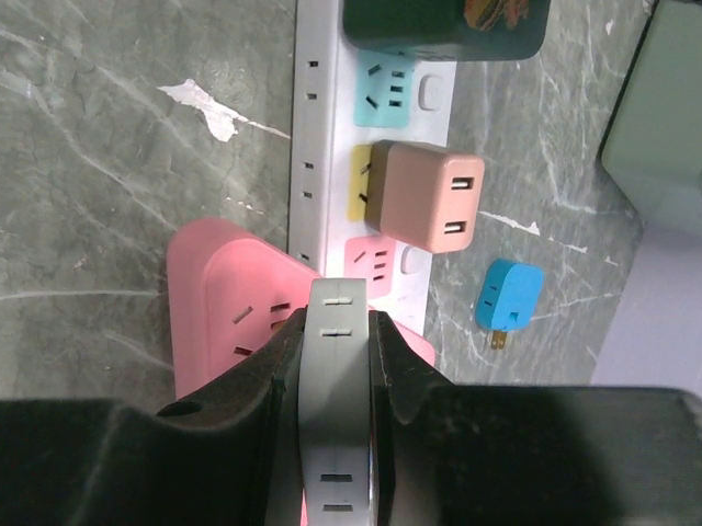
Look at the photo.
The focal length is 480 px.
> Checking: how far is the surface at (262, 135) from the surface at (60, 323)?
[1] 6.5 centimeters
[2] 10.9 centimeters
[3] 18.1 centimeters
2
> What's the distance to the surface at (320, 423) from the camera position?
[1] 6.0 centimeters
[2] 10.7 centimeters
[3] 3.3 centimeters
2
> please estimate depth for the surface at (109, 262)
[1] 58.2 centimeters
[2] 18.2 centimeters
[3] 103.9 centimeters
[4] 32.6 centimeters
2
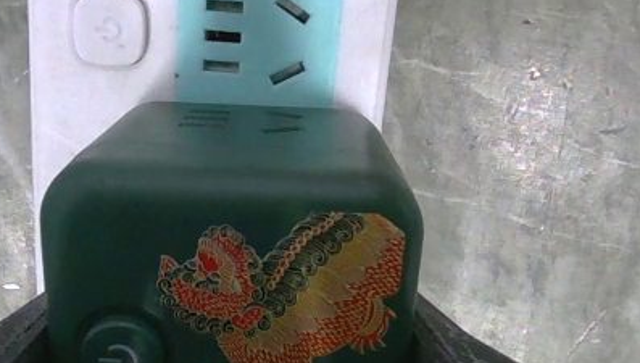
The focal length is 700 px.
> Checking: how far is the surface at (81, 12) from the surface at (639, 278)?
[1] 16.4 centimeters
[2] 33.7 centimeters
1
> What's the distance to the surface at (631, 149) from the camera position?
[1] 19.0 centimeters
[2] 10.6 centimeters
1
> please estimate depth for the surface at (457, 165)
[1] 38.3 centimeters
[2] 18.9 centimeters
2
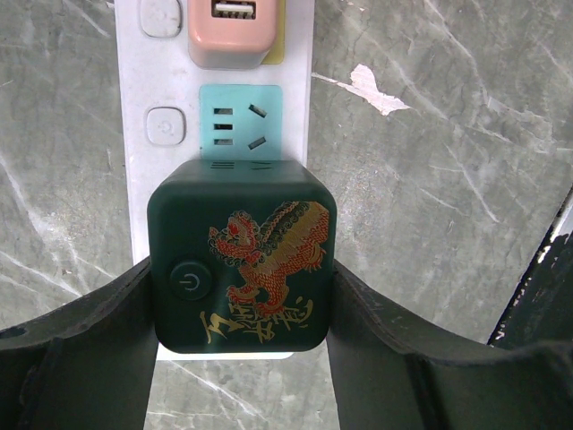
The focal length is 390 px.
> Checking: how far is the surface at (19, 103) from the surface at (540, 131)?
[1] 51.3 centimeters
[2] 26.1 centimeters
2
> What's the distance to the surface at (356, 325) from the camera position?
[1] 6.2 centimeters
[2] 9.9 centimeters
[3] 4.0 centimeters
2
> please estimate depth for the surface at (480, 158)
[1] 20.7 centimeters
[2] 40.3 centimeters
1
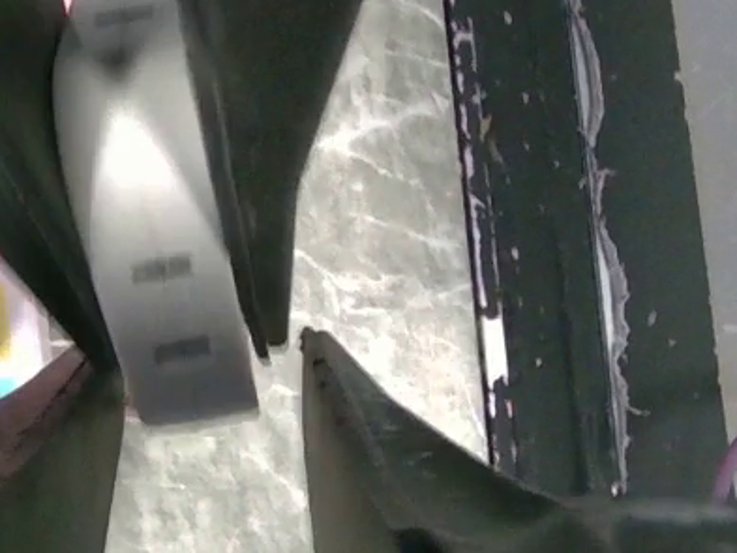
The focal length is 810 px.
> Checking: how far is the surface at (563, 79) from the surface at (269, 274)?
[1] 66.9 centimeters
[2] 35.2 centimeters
2
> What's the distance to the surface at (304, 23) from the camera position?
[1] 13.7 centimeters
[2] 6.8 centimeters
2
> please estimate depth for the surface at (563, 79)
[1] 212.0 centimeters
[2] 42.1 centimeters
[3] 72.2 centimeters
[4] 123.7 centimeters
2
